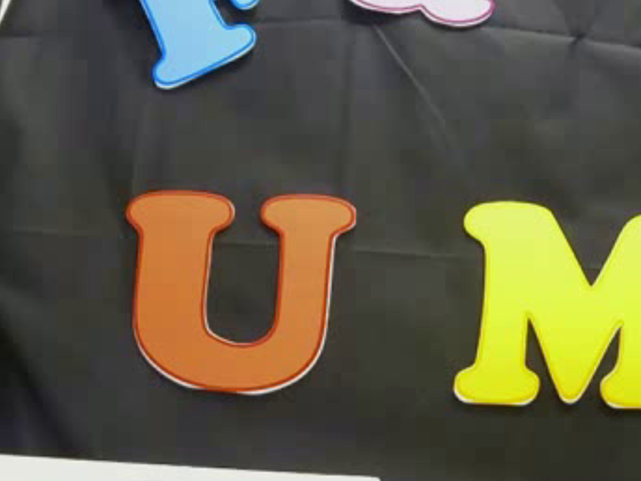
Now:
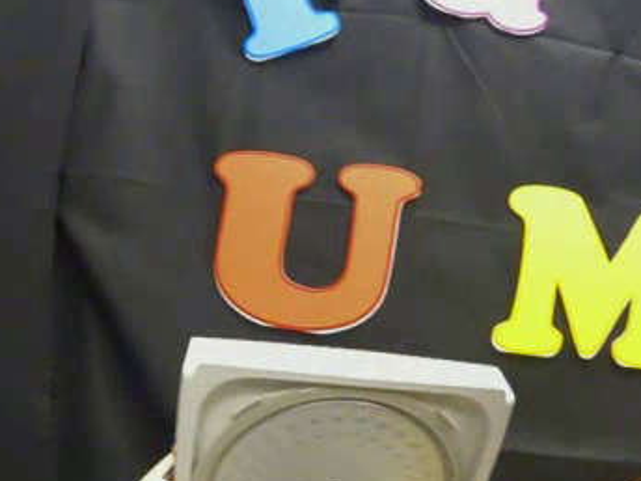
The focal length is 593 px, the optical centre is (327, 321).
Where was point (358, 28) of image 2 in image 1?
[277, 40]
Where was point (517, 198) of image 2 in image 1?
[473, 219]
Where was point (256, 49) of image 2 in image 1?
[165, 75]
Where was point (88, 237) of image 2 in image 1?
[1, 299]
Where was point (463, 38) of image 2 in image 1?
[396, 38]
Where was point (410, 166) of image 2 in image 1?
[343, 193]
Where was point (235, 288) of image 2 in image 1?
[157, 347]
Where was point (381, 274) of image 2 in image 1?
[317, 322]
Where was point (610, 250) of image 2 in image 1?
[589, 271]
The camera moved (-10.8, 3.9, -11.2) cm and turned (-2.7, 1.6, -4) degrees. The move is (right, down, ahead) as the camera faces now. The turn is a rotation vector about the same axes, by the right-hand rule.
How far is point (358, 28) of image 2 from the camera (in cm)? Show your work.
Same point in image 1: (277, 40)
Lens distortion: too large to triangulate
Depth ≈ 83.9 cm
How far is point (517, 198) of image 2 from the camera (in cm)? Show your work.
Same point in image 1: (473, 219)
Lens distortion: too large to triangulate
Depth ≈ 83.1 cm
